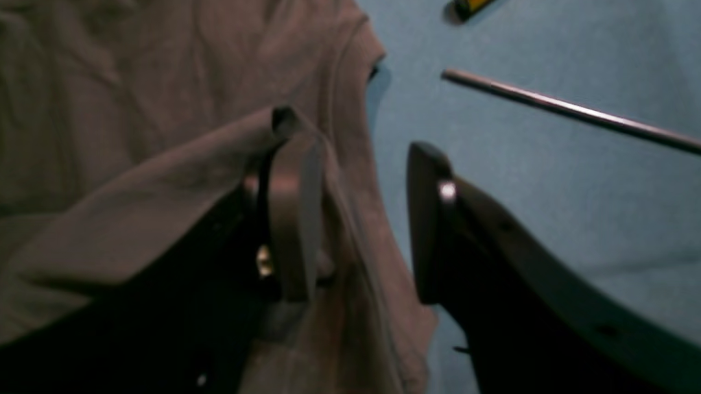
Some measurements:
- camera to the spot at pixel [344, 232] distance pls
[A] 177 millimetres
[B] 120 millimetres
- [A] 177 millimetres
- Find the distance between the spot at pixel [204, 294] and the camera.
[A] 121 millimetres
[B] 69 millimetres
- [B] 69 millimetres
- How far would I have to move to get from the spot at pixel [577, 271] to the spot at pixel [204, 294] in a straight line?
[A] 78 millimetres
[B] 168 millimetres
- [B] 168 millimetres
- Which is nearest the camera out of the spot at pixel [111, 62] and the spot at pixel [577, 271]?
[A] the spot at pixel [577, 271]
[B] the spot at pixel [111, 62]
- [A] the spot at pixel [577, 271]
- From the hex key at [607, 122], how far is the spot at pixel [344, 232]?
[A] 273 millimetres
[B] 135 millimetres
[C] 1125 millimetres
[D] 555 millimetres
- [B] 135 millimetres
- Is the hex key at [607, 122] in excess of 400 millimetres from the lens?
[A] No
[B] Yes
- [A] No
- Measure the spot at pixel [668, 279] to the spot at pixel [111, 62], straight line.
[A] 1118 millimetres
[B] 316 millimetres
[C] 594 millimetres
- [B] 316 millimetres
